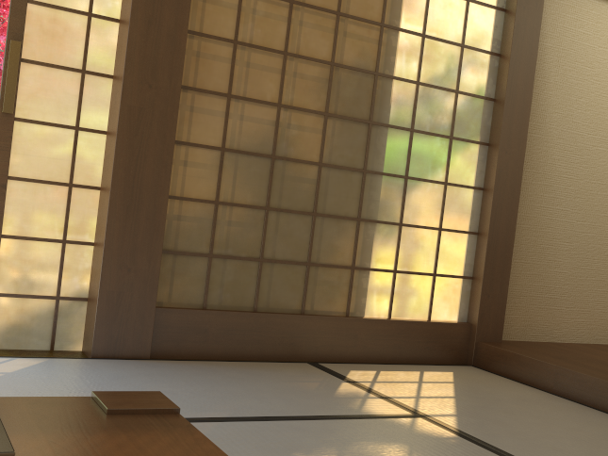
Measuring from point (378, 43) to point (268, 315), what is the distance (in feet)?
4.86

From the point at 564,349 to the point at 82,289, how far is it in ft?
8.58

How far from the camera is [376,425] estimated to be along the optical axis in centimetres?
297

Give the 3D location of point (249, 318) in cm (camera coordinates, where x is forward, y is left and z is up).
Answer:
(400, 26, -43)

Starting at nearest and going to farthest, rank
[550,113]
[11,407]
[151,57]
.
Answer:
[11,407] < [151,57] < [550,113]

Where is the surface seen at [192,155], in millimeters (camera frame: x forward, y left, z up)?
(3877, 505, 329)

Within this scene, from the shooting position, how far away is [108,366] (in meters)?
3.51

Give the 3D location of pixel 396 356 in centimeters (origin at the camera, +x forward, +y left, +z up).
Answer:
(437, -49, -68)

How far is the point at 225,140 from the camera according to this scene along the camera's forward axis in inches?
155

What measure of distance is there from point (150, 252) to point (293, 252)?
740 mm

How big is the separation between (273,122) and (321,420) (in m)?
1.62

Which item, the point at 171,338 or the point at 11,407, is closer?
the point at 11,407

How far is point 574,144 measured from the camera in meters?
4.85

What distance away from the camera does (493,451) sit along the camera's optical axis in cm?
277

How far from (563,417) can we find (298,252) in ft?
4.88

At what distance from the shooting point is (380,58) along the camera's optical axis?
14.0 ft

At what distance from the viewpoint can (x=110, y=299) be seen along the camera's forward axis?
3.67 metres

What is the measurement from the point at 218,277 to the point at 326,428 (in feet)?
4.23

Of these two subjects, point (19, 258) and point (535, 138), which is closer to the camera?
point (19, 258)

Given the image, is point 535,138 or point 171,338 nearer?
point 171,338

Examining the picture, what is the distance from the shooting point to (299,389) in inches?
135

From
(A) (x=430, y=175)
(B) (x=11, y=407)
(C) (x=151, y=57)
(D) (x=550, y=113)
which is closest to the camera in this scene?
(B) (x=11, y=407)

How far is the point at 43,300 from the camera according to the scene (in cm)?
375
